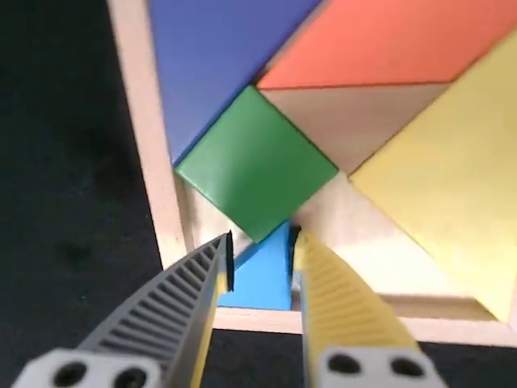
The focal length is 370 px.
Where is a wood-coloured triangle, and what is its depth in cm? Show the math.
Pixel: (355, 121)
Edges: (356, 87), (359, 165)
Span in pixels = sqrt((359 - 356)^2 + (165 - 87)^2) = 78 px
Actual span: about 2.3 cm
Distance from the camera = focal length * actual span / span in pixels = 370 * 2.3 / 78 = 10.9 cm
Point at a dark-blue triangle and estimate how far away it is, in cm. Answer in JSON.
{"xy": [219, 48], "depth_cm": 10.3}
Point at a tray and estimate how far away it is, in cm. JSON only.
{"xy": [133, 81], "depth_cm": 10.6}
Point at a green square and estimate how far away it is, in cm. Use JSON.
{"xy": [257, 166], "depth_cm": 11.3}
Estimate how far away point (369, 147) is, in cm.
10.9
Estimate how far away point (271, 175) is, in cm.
11.4
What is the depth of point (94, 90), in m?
0.113
